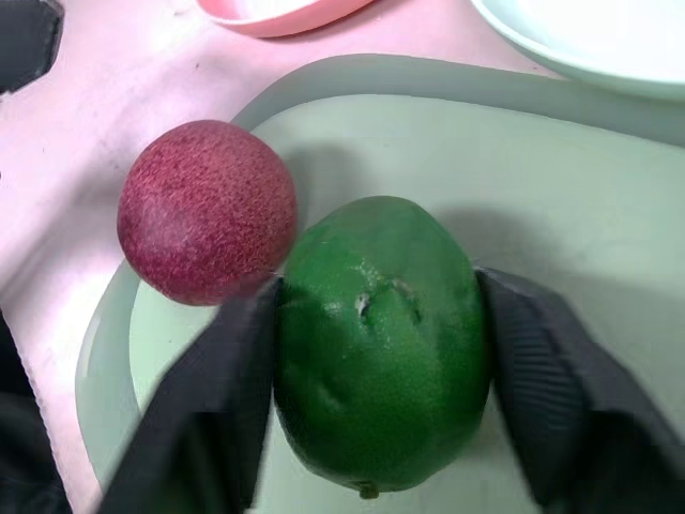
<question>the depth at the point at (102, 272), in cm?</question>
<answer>Maybe 22.3 centimetres.</answer>
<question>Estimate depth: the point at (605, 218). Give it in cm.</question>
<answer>The point at (605, 218) sits about 11.1 centimetres away.</answer>
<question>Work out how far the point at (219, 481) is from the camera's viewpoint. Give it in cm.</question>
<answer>I'd say 6.4 centimetres.</answer>
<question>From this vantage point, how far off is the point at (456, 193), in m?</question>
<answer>The depth is 0.136 metres.</answer>
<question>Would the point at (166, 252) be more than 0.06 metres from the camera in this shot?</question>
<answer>yes</answer>
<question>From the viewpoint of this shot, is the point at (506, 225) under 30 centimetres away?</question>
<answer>yes</answer>
